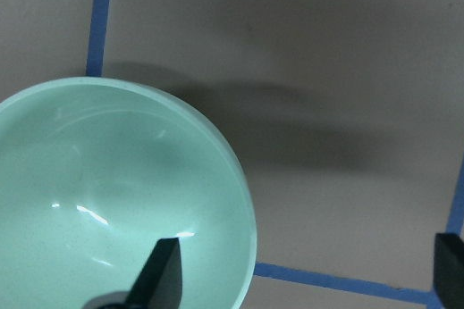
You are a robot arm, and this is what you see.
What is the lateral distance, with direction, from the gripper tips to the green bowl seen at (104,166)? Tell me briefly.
Estimate: 11.4 centimetres to the left.
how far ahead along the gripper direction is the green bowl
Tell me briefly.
Still 9.0 centimetres.
